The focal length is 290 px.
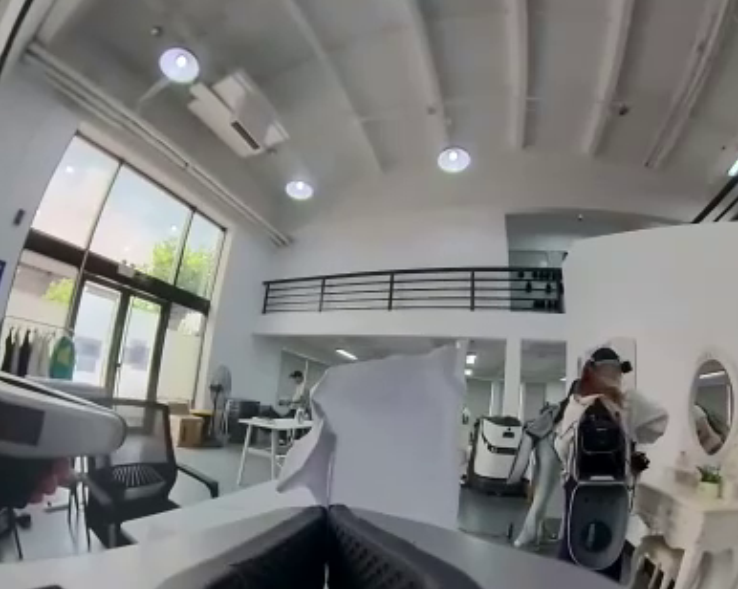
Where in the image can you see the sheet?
(387, 436)

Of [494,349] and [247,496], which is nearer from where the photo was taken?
[247,496]

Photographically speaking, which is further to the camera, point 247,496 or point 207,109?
point 207,109

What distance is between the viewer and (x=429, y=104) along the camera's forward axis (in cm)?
573.8

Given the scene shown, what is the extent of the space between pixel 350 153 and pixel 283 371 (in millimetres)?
6020

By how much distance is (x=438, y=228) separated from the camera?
6865mm

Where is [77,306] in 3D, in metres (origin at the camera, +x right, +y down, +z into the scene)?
(-4.804, -0.078, 3.512)

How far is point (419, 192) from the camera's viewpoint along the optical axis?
23.978ft

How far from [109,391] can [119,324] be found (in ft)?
4.14

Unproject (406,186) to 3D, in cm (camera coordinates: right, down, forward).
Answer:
(95.6, -274.0, 746.8)

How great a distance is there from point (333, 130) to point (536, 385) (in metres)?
7.20

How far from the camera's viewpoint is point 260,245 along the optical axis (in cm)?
785.2

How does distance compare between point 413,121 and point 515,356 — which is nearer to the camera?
point 515,356

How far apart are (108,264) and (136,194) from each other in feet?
5.42

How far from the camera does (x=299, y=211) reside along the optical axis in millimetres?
8450

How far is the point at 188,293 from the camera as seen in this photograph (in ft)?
18.81

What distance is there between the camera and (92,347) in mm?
3661

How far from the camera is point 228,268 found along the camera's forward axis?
663.3 centimetres
